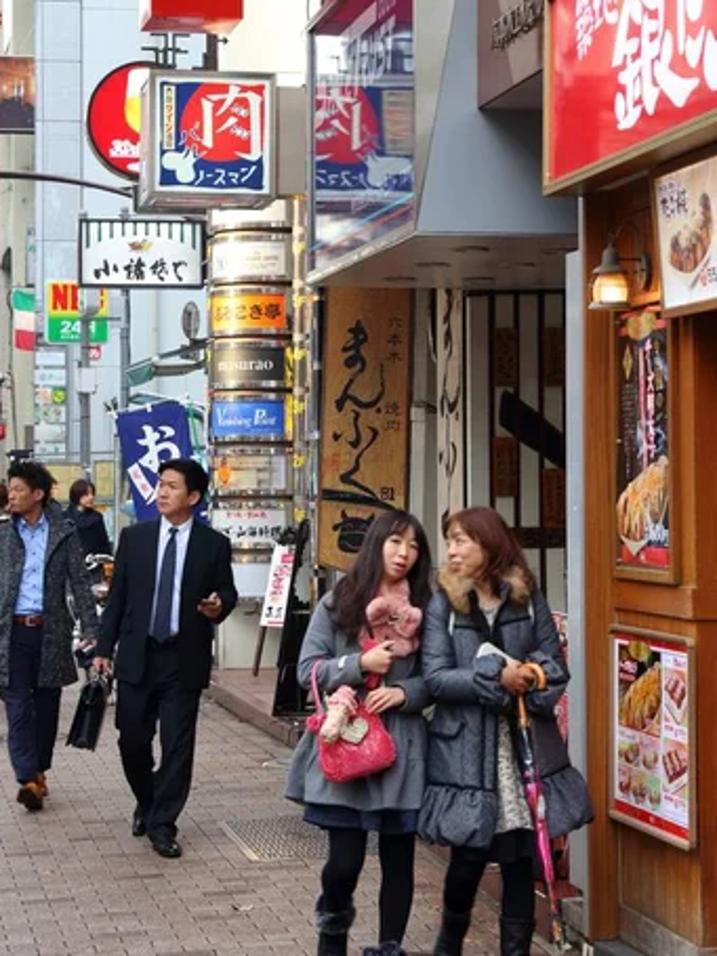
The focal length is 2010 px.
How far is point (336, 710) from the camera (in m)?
7.062
